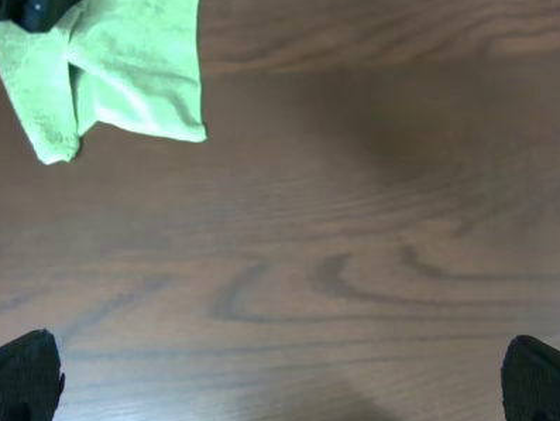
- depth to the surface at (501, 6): 0.471 m
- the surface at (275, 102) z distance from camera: 0.431 m
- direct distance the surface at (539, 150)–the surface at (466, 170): 0.079 m
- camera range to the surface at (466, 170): 0.431 m
